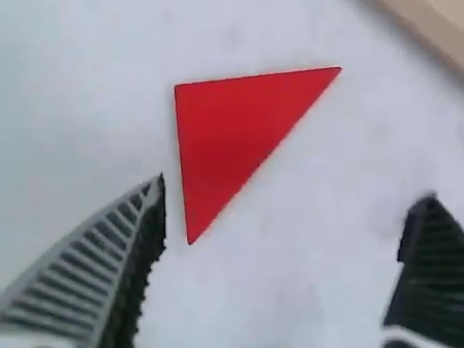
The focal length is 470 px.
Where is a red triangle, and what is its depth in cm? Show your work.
Pixel: (234, 134)
Endpoints: (180, 84), (267, 157)
Size in pixels = √((267 − 180)² + (157 − 84)²) = 114 px
True size ≈ 4.7 cm
Distance = focal length × true size / size in pixels = 470 × 4.7 / 114 = 19.4 cm
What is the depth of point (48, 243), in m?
0.221
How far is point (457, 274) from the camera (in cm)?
9.2
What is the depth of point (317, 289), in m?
0.189
